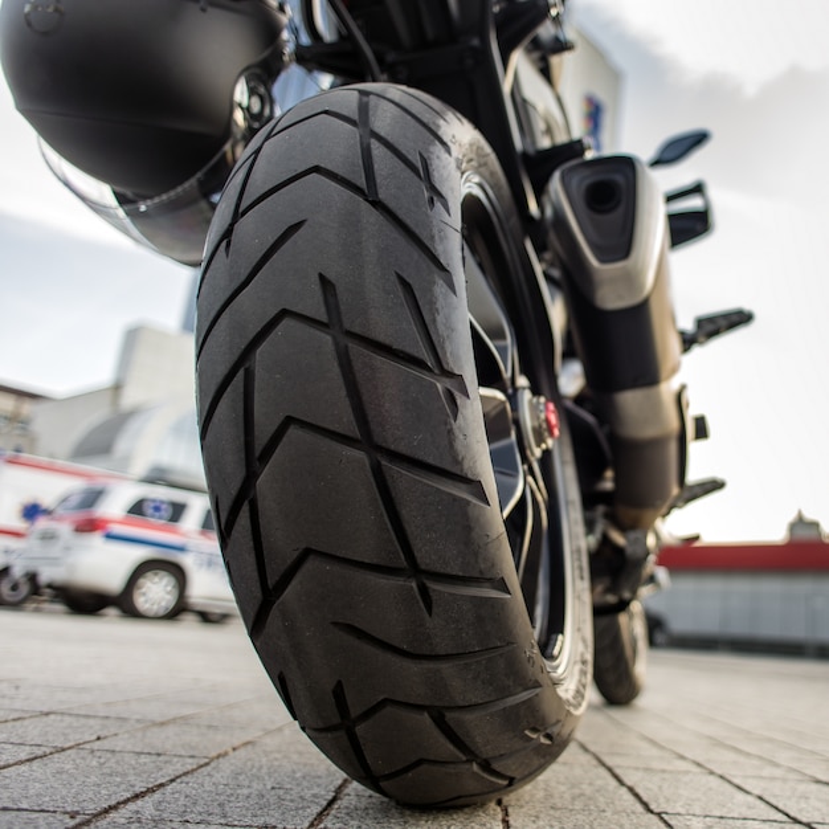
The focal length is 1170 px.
the black rubber near <372, 456> end-to-end length: 53cm.
the wheel rim near <510, 444> measured length: 50cm.
estimated depth of the wheel rim near <510, 444>: 107cm.
distance between the motorcycle exhaust pipe near <624, 323> and the black rubber near <372, 456>: 46cm.
the motorcycle exhaust pipe near <624, 323> z distance from camera: 121cm.
